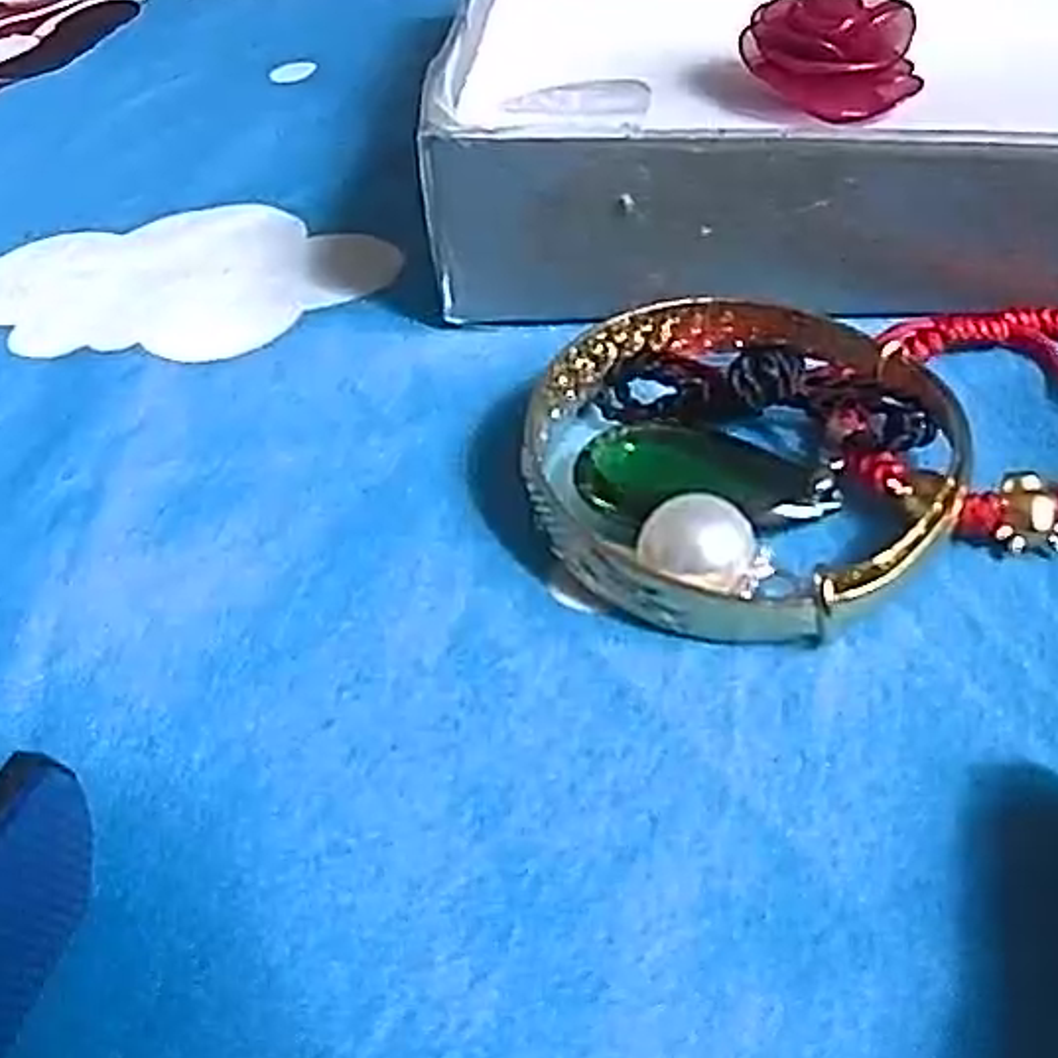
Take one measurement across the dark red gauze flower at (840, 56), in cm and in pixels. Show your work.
Actual size: about 3.7 cm
Opposite edges: (741, 56), (905, 56)
Size in pixels = 905 - 741 = 164 px
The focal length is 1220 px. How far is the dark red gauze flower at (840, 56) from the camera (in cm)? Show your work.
Distance from the camera = focal length * actual size / size in pixels = 1220 * 3.7 / 164 = 27.5 cm
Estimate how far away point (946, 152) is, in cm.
17.5
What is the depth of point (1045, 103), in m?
0.269
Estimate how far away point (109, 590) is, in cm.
14.8
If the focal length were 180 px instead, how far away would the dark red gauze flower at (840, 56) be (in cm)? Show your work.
Distance from the camera = focal length * actual size / size in pixels = 180 * 3.7 / 164 = 4.1 cm
